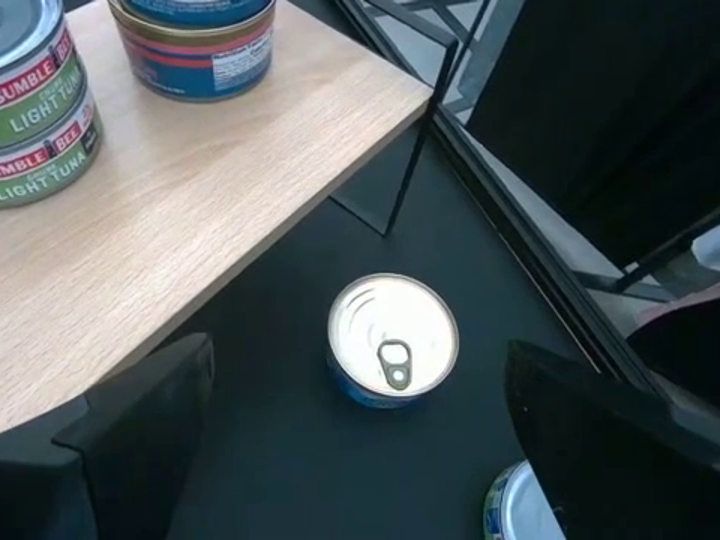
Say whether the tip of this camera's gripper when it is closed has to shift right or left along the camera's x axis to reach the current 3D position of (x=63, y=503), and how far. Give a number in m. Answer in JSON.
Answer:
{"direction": "left", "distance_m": 0.033}

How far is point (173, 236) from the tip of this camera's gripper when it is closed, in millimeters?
131

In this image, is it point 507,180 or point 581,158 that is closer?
point 581,158

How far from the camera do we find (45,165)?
19.1cm

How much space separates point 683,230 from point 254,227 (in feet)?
4.449

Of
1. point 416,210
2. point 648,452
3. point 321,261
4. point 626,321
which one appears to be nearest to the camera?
point 648,452

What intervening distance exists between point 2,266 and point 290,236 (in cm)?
22.9

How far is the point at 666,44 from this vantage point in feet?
3.636

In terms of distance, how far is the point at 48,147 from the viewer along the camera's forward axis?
187 millimetres

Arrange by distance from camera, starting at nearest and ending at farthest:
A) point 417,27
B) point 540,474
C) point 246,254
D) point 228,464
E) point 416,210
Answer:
1. point 540,474
2. point 246,254
3. point 417,27
4. point 228,464
5. point 416,210

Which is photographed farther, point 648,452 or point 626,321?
point 626,321

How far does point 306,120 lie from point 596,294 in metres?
1.387

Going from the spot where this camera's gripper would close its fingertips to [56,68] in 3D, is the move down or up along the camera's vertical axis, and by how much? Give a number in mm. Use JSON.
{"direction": "up", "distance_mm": 97}

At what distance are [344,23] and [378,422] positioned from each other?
0.440m

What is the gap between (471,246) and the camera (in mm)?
417

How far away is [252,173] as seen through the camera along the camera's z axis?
232 millimetres

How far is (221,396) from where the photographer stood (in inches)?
12.47

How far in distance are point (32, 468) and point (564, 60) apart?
150.1cm

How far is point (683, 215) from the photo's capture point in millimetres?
1261

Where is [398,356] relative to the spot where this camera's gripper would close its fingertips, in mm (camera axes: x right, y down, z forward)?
(23, 36, 202)

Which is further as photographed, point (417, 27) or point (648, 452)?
point (417, 27)

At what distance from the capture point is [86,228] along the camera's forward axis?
0.655 feet

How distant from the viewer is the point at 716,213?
1179 mm

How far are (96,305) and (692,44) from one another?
4.217ft

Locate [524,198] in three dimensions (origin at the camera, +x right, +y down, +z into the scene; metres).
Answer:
(0.516, -0.226, 1.590)

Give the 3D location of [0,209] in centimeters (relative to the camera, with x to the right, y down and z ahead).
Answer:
(-15.7, -2.7, 19.7)

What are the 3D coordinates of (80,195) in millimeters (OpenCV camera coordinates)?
(-127, -34, 208)
